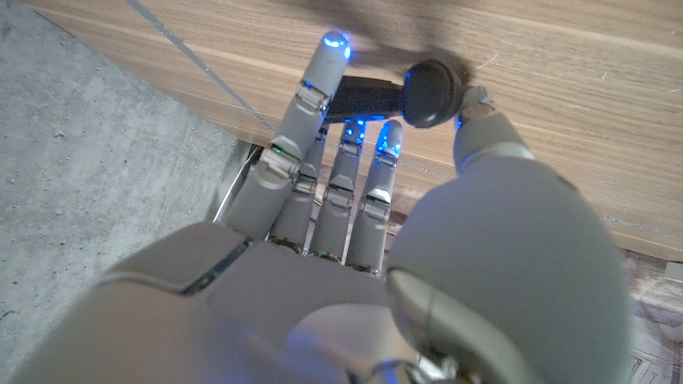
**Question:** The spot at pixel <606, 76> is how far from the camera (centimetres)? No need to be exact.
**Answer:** That's 15 centimetres.

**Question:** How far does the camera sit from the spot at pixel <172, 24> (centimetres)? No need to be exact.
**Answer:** It's 24 centimetres away.

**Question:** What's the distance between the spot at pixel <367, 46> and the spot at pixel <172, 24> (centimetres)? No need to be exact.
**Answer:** Roughly 20 centimetres.

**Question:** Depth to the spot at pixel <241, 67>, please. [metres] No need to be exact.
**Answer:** 0.29 metres.

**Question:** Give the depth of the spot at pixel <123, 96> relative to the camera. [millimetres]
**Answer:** 435 millimetres, roughly.

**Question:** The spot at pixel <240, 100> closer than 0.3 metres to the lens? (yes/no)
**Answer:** no

